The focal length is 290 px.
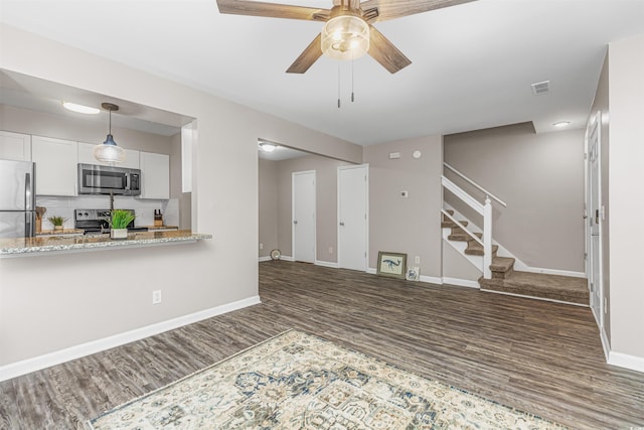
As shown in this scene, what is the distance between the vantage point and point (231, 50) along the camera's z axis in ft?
7.75

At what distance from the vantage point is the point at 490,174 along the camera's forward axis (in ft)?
17.0

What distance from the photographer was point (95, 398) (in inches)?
73.5

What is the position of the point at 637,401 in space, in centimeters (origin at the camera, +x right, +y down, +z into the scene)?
(195, 115, 180)

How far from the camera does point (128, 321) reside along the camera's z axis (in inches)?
105

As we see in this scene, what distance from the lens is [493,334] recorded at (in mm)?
2822

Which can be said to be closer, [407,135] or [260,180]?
[407,135]

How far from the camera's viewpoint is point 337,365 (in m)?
2.24

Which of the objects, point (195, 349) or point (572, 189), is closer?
point (195, 349)

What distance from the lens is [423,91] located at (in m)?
3.12

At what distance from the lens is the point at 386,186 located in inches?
218

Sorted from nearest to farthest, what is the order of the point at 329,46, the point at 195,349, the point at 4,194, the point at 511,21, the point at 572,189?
the point at 329,46 → the point at 511,21 → the point at 195,349 → the point at 4,194 → the point at 572,189

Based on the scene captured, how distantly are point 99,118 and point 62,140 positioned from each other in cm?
54

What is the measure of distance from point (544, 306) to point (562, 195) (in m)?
2.03

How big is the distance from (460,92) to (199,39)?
260 centimetres

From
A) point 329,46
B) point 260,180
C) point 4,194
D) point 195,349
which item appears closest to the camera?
point 329,46

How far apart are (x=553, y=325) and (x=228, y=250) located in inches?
142

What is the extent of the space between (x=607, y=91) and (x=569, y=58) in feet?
1.33

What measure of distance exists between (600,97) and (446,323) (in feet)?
8.78

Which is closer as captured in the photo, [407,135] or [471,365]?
[471,365]

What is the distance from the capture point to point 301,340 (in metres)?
2.68

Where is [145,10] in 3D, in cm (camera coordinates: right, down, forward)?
(-114, -132, 189)

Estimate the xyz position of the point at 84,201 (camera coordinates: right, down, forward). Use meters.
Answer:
(-3.54, -0.19, 4.34)
